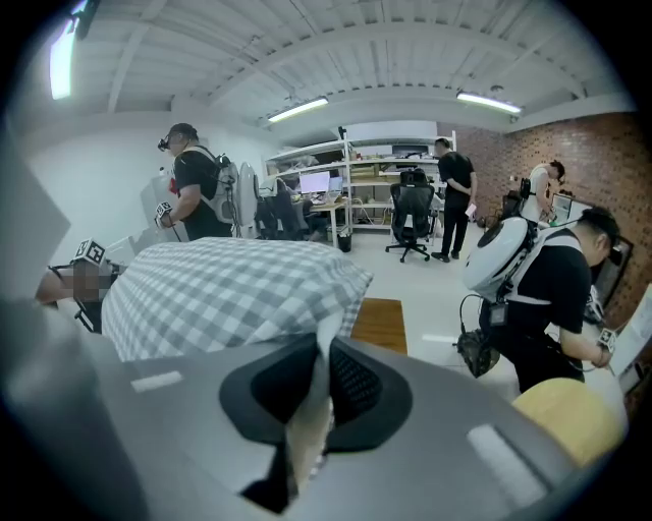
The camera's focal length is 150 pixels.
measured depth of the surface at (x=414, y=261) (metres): 2.03
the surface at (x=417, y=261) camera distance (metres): 2.02
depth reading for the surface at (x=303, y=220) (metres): 2.12
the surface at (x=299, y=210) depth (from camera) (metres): 2.06
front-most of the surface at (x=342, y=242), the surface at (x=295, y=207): surface at (x=295, y=207)
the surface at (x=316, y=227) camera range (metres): 2.35
